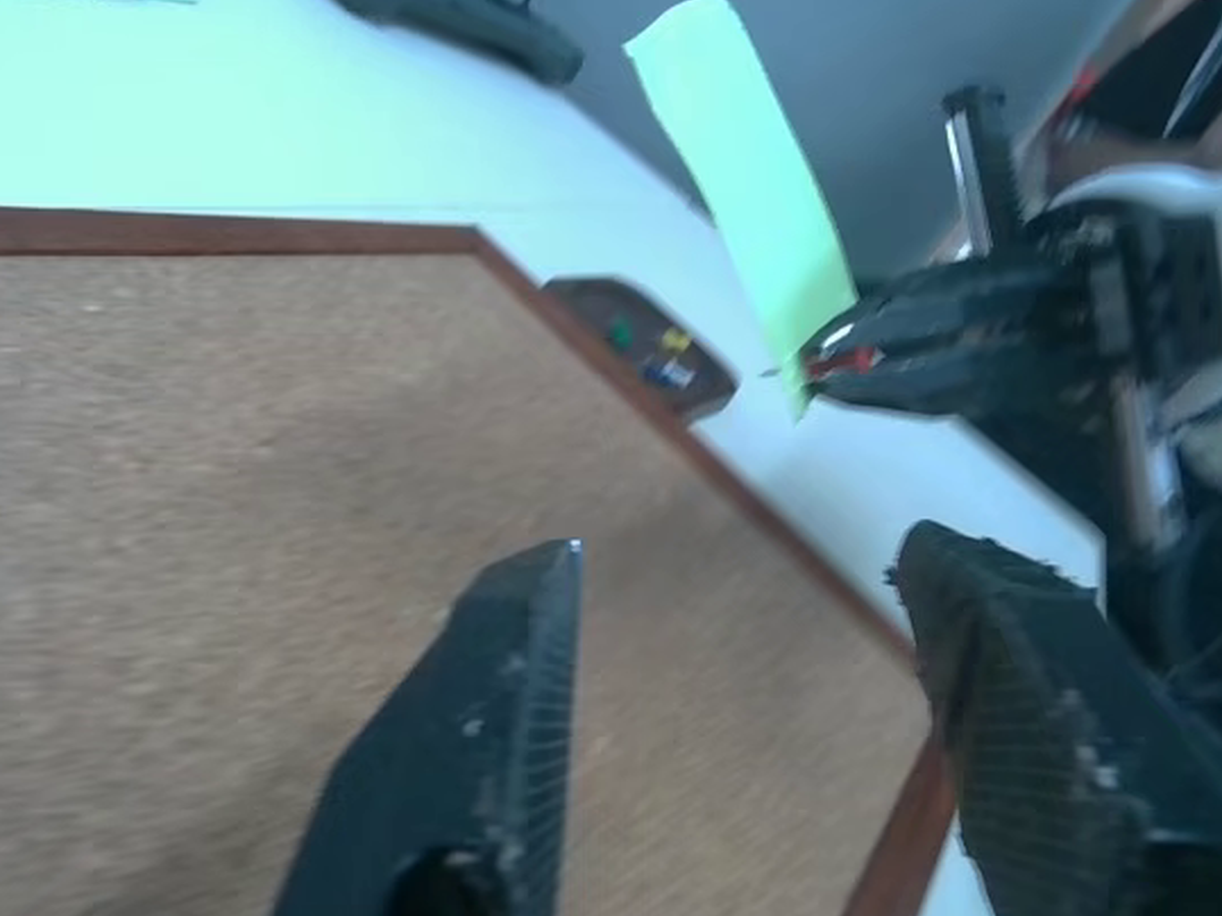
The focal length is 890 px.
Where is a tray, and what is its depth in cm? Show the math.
Pixel: (640, 348)
Edges: (578, 277), (721, 407)
Size in the image = sqrt((721 - 578)^2 + (407 - 277)^2) = 193 px
True size: about 9.3 cm
Depth = focal length * true size / size in the image = 890 * 9.3 / 193 = 42.9 cm
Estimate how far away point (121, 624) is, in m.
0.168
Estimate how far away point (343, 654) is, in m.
0.192
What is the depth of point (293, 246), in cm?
30.0
